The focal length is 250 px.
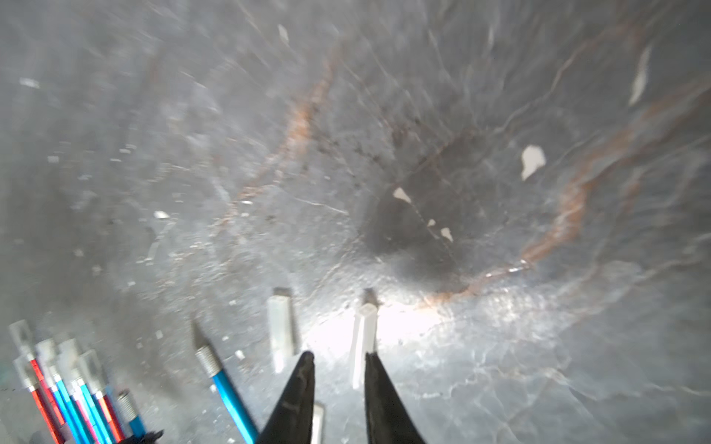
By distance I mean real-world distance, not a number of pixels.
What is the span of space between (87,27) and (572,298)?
291mm

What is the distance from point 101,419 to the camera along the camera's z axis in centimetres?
27.8

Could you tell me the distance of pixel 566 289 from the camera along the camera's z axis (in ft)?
0.32

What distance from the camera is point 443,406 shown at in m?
0.13

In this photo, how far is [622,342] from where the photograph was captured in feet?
0.31

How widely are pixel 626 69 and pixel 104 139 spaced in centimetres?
27.3

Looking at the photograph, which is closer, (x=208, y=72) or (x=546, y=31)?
(x=546, y=31)

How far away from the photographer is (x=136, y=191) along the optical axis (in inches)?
6.88

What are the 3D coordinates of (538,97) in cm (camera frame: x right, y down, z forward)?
(6.8, -4.1, 8.7)

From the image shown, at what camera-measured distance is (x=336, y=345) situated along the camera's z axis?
0.473 feet

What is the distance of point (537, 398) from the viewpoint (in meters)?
0.11

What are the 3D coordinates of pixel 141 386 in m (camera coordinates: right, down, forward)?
(-0.194, 0.148, 0.240)

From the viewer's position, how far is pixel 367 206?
118 millimetres

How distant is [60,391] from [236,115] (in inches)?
16.39

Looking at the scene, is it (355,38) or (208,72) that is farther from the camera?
(208,72)

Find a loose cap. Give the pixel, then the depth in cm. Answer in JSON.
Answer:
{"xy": [363, 334], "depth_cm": 13.4}

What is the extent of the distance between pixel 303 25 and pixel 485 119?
0.09 meters

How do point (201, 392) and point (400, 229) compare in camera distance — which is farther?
point (201, 392)
